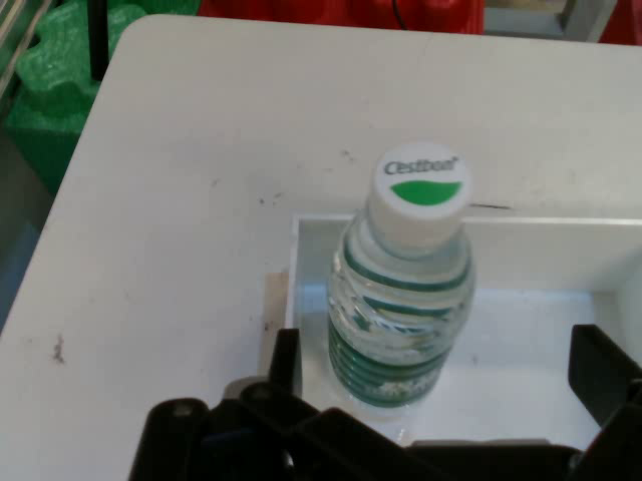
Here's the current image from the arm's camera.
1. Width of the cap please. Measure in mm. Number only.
29
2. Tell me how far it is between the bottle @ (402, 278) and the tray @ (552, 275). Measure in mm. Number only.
175
